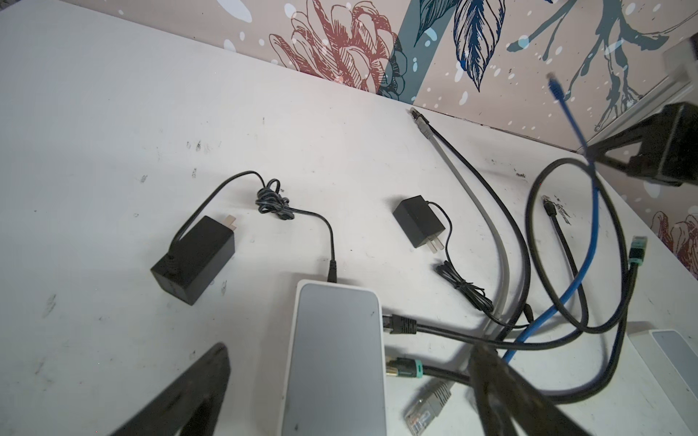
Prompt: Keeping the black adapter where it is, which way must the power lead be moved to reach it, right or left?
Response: left

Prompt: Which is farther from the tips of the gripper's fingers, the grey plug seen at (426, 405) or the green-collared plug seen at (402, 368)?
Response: the grey plug

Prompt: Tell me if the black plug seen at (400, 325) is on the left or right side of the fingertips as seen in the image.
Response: right

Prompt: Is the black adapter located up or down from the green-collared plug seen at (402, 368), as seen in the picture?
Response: up

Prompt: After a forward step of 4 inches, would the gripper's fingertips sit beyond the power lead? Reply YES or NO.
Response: NO

